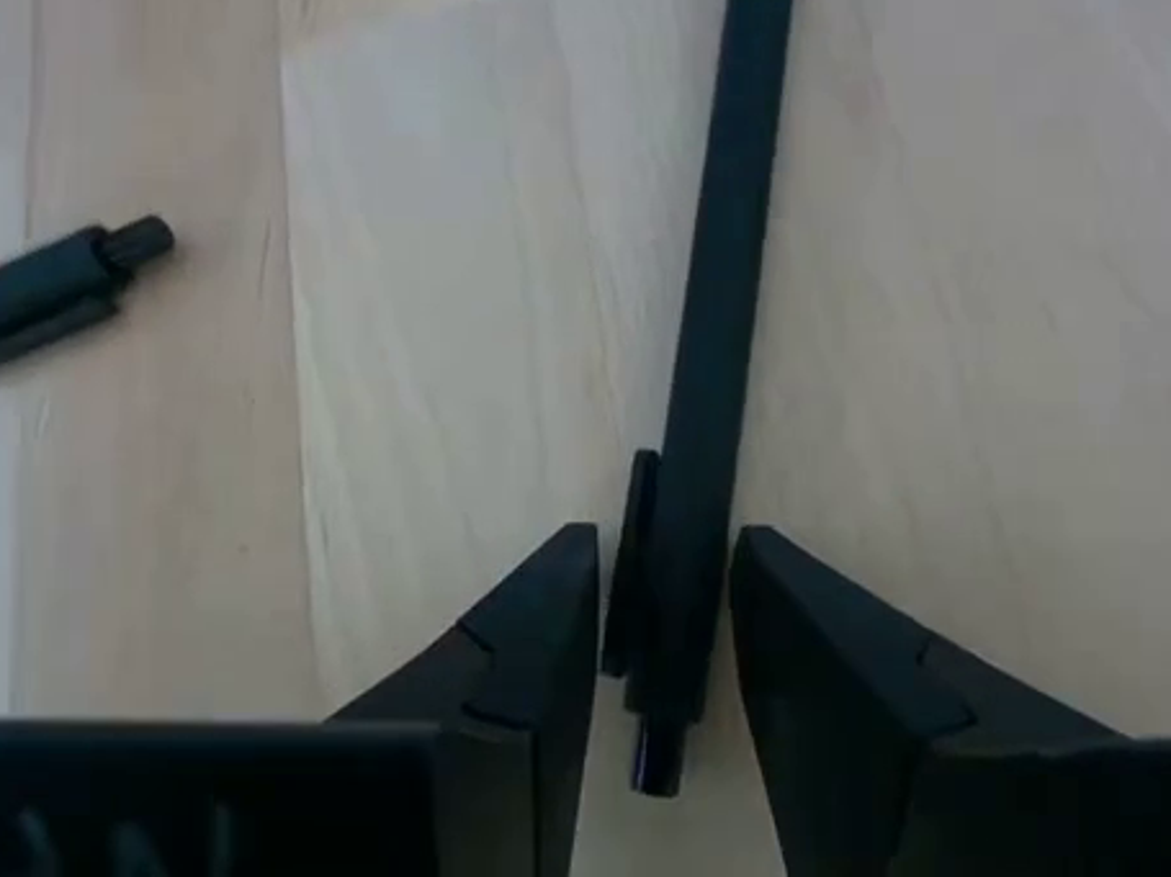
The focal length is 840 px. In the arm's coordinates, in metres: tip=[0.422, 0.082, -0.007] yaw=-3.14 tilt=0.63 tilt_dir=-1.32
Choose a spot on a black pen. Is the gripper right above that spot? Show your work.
Black pen: pixel (711, 338)
Spot straight below the gripper: (669, 567)
Gap right in the image: about 0.007 m
Gap up in the image: about 0.029 m
Image right, in the arm's axes = (cos(yaw), sin(yaw)) = (cos(-3.14), sin(-3.14)) = (-1.000, -0.002)
Image up, in the arm's axes = (-sin(yaw), cos(yaw)) = (0.002, -1.000)
Move = gap right * image right + gap up * image up = 0.007 * (-1.000, -0.002) + 0.029 * (0.002, -1.000) = (-0.007, -0.029) m
Target = tip + move = (0.422, 0.082) + (-0.007, -0.029) = (0.415, 0.053) m
Length of the move = sqrt((-0.007)^2 + (-0.029)^2) = 0.030 m
Lined up (within 0.02 m)? 0.030 >= 0.02, so no
